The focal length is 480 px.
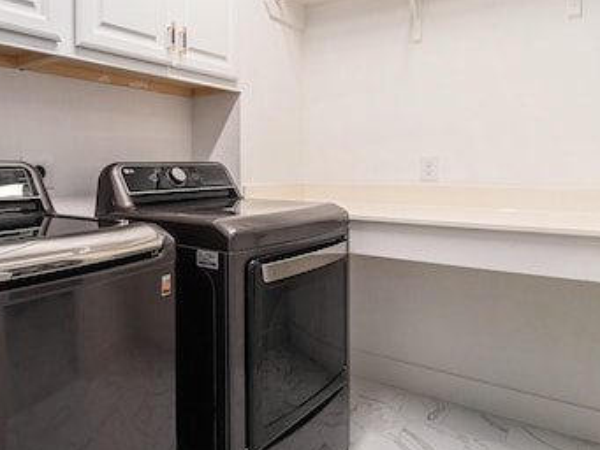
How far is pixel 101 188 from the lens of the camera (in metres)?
1.61

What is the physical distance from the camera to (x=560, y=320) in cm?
227

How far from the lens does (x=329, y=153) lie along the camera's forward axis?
263cm

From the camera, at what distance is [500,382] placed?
241 centimetres

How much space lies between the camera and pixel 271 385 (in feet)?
4.76

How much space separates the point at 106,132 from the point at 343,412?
1.40m

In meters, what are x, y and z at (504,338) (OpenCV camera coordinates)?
(0.88, 0.49, 2.38)

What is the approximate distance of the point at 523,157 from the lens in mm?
2212

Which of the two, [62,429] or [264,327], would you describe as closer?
[62,429]

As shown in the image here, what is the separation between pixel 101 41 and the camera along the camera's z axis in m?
1.43

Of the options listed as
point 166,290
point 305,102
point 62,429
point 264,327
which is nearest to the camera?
point 62,429

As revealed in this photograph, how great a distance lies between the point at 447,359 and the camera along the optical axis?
2.50 meters

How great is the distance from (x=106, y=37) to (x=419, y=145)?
61.6 inches

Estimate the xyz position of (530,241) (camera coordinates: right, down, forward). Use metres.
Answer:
(0.69, 0.04, 1.63)

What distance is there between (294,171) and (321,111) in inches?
14.4

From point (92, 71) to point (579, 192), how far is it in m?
1.98

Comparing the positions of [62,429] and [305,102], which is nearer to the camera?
[62,429]

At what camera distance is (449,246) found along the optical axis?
5.70ft

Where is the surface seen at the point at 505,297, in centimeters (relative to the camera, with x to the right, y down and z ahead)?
(89, 31, 236)

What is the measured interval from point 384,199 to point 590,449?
4.14 feet

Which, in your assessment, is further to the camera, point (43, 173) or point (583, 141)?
point (583, 141)

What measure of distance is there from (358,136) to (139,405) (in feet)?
6.04

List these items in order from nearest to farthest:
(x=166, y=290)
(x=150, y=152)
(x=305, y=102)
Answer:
(x=166, y=290) → (x=150, y=152) → (x=305, y=102)
